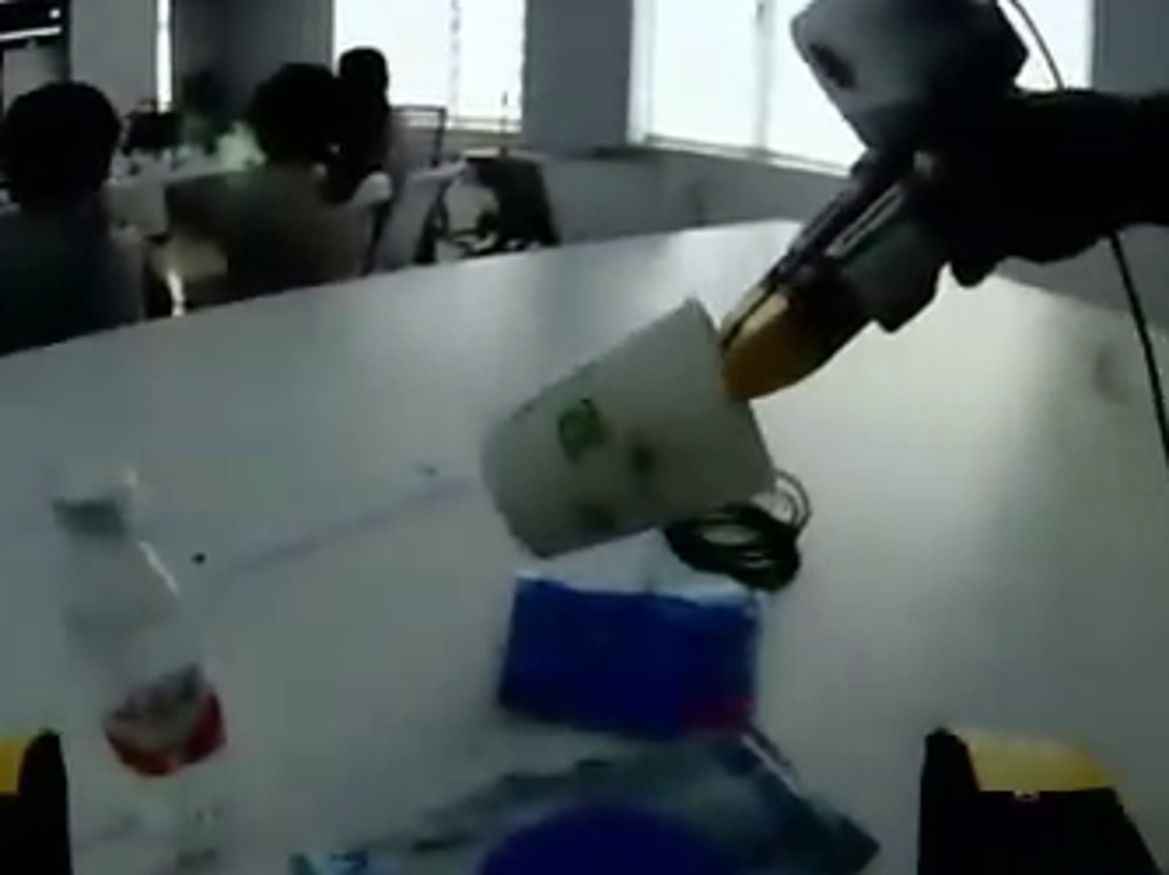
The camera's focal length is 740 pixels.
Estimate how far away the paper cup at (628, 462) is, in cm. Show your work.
Physical size: about 5.8 cm
Endpoints: (581, 369), (660, 525)
Size in pixels = sqrt((660 - 581)^2 + (525 - 369)^2) = 175 px
Depth = focal length * physical size / size in pixels = 740 * 5.8 / 175 = 24.5 cm
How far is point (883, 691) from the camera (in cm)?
34.3
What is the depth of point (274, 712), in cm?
34.0
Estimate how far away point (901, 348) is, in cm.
79.6
